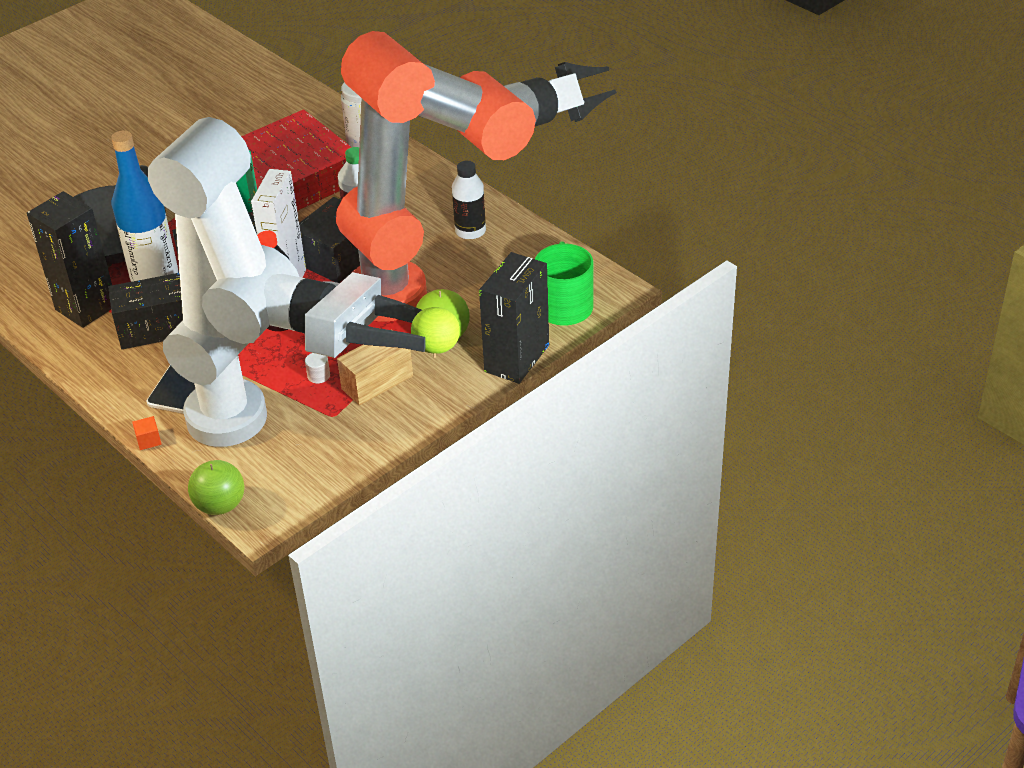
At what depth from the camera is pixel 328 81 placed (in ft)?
14.38

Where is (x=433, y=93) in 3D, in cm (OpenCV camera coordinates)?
(-11.2, -41.4, 234.2)

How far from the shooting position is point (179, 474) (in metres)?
2.33

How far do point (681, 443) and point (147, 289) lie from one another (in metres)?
0.86

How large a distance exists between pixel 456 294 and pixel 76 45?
3.818 feet

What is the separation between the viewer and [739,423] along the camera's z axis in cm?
338.0

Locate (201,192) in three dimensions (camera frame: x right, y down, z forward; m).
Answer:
(-0.384, -0.237, 2.031)

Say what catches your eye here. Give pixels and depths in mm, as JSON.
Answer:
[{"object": "block", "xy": [373, 371], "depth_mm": 2402}]

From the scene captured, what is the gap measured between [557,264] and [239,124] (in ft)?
2.47

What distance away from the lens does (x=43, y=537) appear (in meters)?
3.22

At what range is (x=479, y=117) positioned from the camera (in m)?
2.36

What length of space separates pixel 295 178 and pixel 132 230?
34.7 centimetres

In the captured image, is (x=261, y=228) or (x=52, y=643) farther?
(x=52, y=643)

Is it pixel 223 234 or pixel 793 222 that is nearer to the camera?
pixel 223 234

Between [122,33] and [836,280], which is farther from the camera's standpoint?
[836,280]

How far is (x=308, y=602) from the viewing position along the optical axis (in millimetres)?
2099

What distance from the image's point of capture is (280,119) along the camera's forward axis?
113.29 inches

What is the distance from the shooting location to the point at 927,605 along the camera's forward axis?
3016mm
